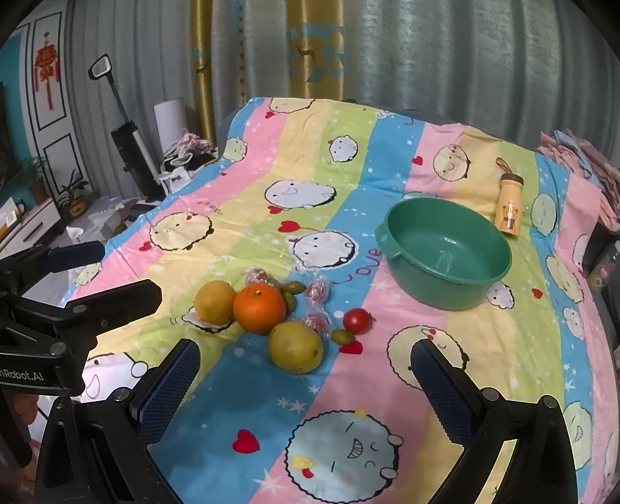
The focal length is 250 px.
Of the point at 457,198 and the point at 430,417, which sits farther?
the point at 457,198

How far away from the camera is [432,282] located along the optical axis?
27.6 centimetres

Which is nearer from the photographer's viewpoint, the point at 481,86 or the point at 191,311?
the point at 191,311

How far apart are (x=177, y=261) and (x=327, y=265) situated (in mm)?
264

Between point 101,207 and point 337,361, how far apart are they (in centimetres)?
229.9

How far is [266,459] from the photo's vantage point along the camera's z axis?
0.172 metres

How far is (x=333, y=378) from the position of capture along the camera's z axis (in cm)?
24.3

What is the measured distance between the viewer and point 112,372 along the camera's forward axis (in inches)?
8.83

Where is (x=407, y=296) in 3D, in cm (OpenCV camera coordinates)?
(14.0, 6.2, 33.6)

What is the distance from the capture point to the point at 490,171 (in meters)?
0.475

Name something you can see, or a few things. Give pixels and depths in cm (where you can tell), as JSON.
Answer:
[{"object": "cloth", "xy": [450, 355]}, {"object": "green bowl", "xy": [444, 252], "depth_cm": 40.3}, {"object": "tomato", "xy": [357, 321], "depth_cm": 28.4}, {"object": "pear", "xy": [294, 348], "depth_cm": 23.1}]

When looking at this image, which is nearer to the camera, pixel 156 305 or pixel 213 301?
pixel 156 305

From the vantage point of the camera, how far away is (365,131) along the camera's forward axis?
57.7 cm

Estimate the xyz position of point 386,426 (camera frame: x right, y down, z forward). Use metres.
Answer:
(0.076, 0.170, 0.195)

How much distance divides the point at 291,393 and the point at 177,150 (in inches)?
33.60

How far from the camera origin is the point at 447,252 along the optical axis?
40.0cm

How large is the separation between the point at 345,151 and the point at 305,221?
0.850ft

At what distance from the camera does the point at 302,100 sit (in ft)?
2.149
